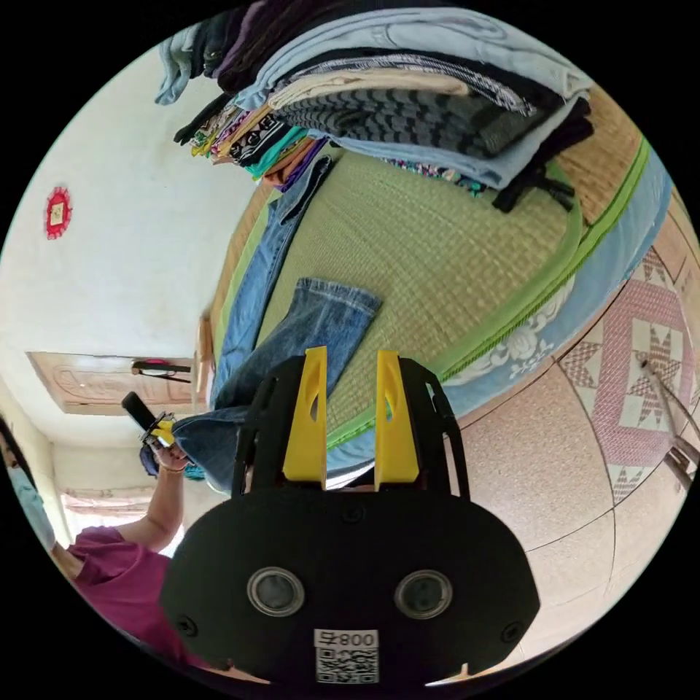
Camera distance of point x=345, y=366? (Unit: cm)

26.5 centimetres.

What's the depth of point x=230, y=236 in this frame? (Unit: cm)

88.0 centimetres.

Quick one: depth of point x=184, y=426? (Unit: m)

0.310 metres.

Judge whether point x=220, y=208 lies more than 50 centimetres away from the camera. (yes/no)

Yes.

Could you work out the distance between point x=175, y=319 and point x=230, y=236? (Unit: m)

0.719 metres.

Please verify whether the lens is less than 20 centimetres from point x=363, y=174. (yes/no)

No.

